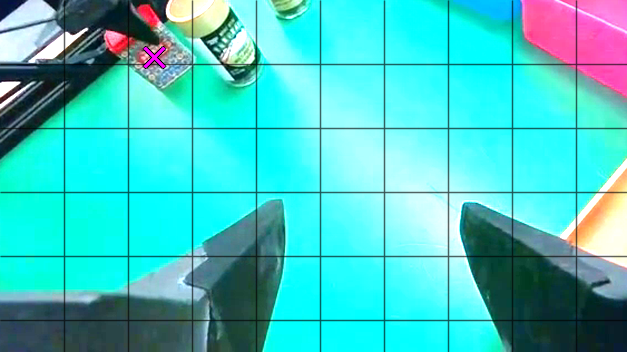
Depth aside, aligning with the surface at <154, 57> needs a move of 10 inches to the left and 0 inches up.
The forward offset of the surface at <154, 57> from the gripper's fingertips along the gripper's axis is 15 inches.
